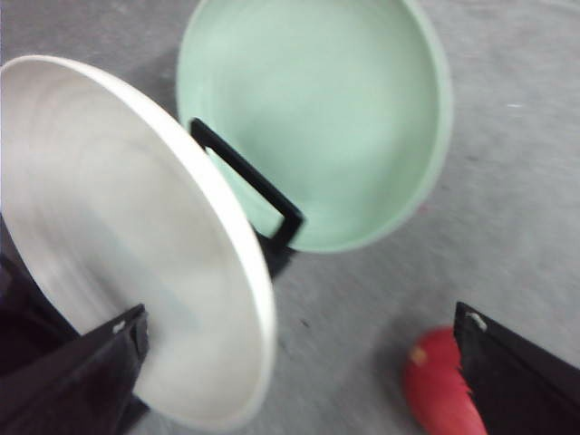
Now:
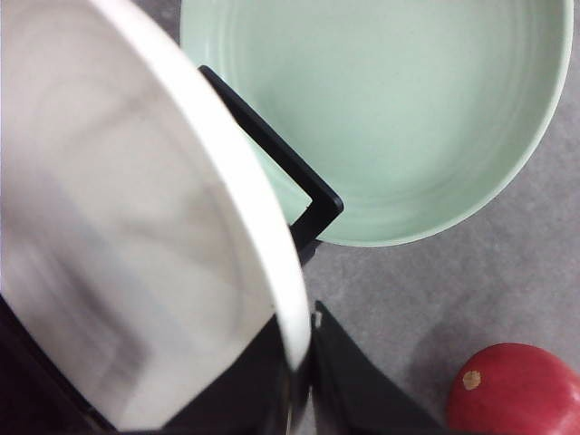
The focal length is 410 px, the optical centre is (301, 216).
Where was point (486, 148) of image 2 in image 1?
[410, 170]
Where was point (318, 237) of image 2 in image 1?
[288, 245]
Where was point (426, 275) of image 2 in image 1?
[385, 277]
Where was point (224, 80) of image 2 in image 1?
[211, 127]
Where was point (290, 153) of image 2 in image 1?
[264, 180]
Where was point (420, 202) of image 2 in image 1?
[368, 214]
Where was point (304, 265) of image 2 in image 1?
[280, 269]
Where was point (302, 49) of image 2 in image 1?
[271, 101]
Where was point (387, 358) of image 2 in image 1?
[354, 346]
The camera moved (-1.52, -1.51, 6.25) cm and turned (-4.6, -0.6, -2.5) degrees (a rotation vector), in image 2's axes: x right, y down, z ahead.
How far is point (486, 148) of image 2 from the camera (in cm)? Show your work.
Match in image 1: (410, 170)
Lens distortion: small
Without the rotation = (410, 170) rotated by (4.6, 0.6, 2.5) degrees = (419, 141)
Shift in x = 419 - 486 = -67 px
Pixels from centre = 419 - 301 = 118 px
Depth = (focal length · move right - pixels from centre · move ahead) / shift = (410 · (-1.52) - 118 · 6.25) / (-67) = (-623.2 - 737.5) / (-67) = -1360.7 / (-67) = 20.3 cm
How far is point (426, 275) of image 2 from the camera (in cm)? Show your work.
Match in image 1: (385, 277)
Lens distortion: small
Without the rotation = (385, 277) rotated by (4.6, 0.6, 2.5) degrees = (387, 247)
Shift in x = 387 - 426 = -39 px
Pixels from centre = 387 - 301 = 86 px
Depth = (focal length · move right - pixels from centre · move ahead) / shift = (410 · (-1.52) - 86 · 6.25) / (-39) = (-623.2 - 537.5) / (-39) = -1160.7 / (-39) = 29.8 cm
